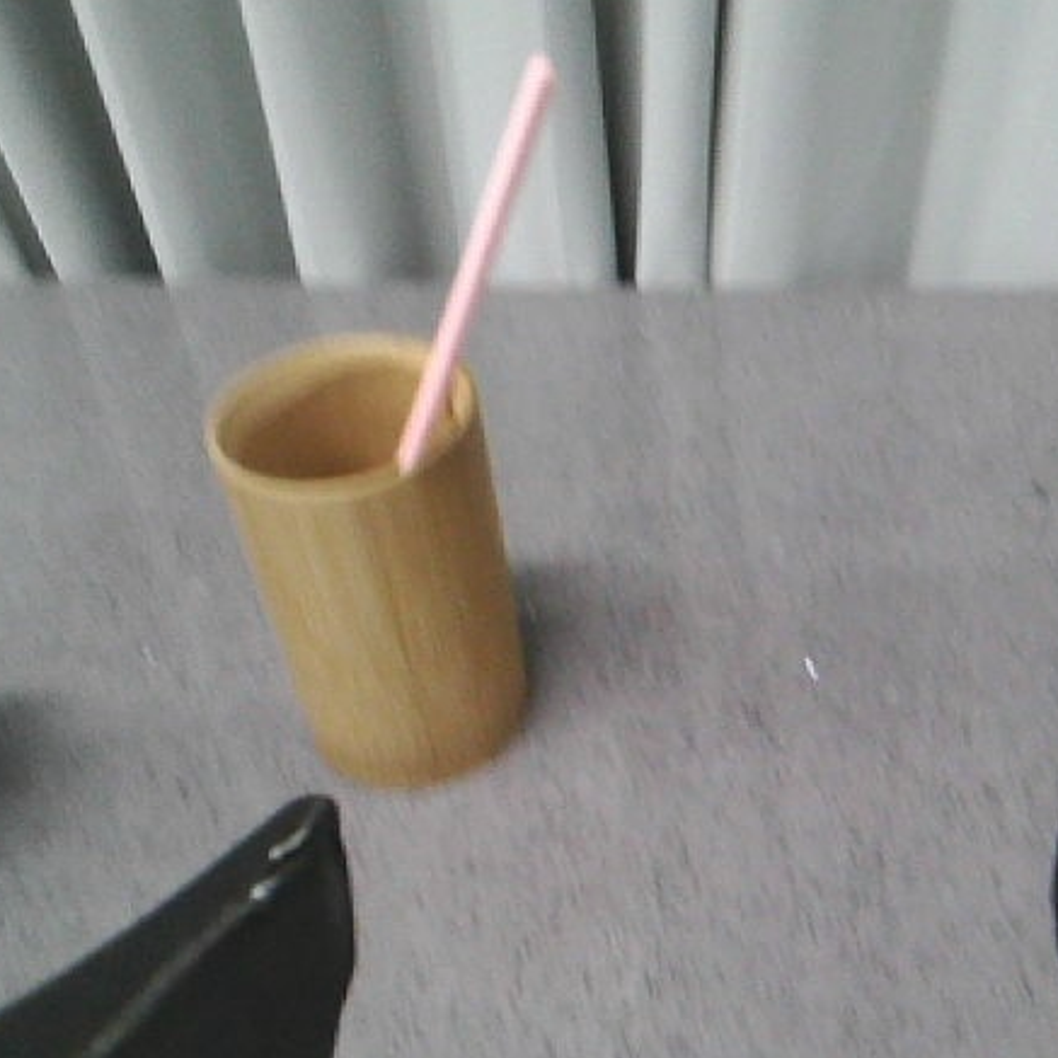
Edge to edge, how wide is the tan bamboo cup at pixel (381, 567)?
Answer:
About 75mm across.
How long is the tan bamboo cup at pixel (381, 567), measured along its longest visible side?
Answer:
Somewhere around 149mm.
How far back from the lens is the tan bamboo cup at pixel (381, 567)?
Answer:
That's 345mm.
